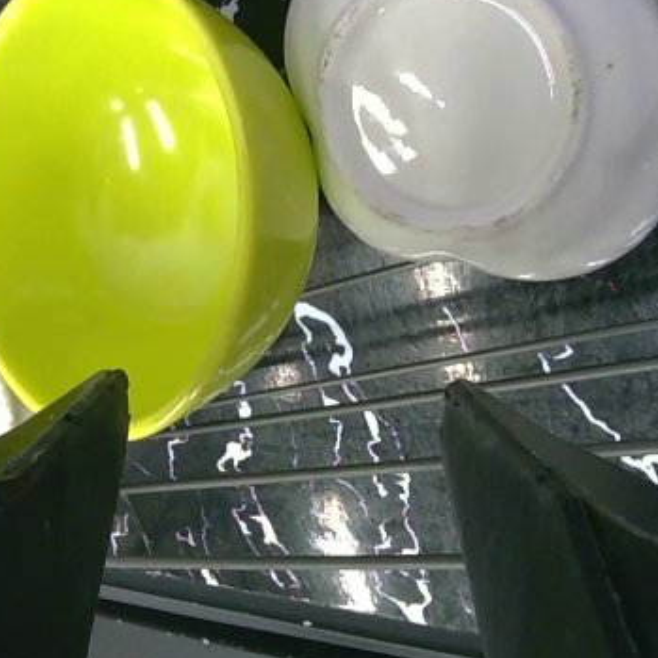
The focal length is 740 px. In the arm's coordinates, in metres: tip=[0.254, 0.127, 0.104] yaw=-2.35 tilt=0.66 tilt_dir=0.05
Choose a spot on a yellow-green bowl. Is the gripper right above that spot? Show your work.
Yellow-green bowl: pixel (134, 178)
Where the gripper would land: (435, 246)
Error right in the picture ≈ -0.076 m
Error up in the picture ≈ 0.022 m
Picture right, in the arm's axes = (cos(yaw), sin(yaw)) = (cos(-2.35), sin(-2.35)) = (-0.703, -0.711)
Picture up, in the arm's axes = (-sin(yaw), cos(yaw)) = (0.711, -0.703)
Move = error right × picture right + error up × picture up = -0.076 × (-0.703, -0.711) + 0.022 × (0.711, -0.703) = (0.069, 0.039) m
Target = tip + move = (0.254, 0.127) + (0.069, 0.039) = (0.323, 0.166) m
Length of the move = √(0.069² + 0.039²) = 0.079 m
Lined up (within 0.02 m)? 0.079 ≥ 0.02, so no
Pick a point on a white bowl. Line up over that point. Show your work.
White bowl: pixel (487, 78)
Where the gripper would land: (435, 246)
Error right in the picture ≈ 0.028 m
Error up in the picture ≈ 0.060 m
Picture right, in the arm's axes = (cos(yaw), sin(yaw)) = (cos(-2.35), sin(-2.35)) = (-0.703, -0.711)
Picture up, in the arm's axes = (-sin(yaw), cos(yaw)) = (0.711, -0.703)
Move = error right × picture right + error up × picture up = 0.028 × (-0.703, -0.711) + 0.060 × (0.711, -0.703) = (0.023, -0.062) m
Target = tip + move = (0.254, 0.127) + (0.023, -0.062) = (0.277, 0.065) m
Length of the move = √(0.023² + (-0.062)²) = 0.066 m
Lined up before the move (within 0.02 m)? 0.066 ≥ 0.02, so no
